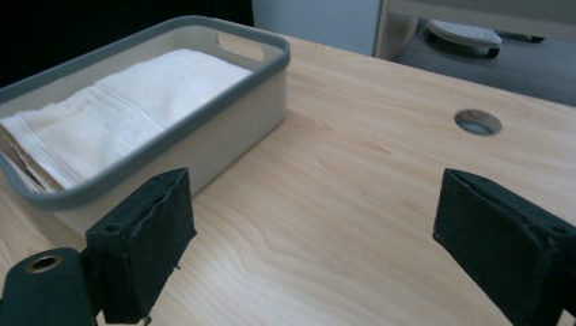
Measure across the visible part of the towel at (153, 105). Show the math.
Physical size ≈ 23.0 cm
Edges: (22, 159), (242, 69)
Apparent size = √((242 − 22)² + (159 − 69)²) = 238 px
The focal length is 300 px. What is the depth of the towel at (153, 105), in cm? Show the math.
Depth = focal length × physical size ÷ apparent size = 300 × 23.0 ÷ 238 = 29.0 cm
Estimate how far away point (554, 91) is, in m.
1.295
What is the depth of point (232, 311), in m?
0.210
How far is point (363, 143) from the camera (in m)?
0.324
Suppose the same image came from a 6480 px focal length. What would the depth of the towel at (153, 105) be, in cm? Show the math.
Depth = focal length × physical size ÷ apparent size = 6480 × 23.0 ÷ 238 = 626.2 cm
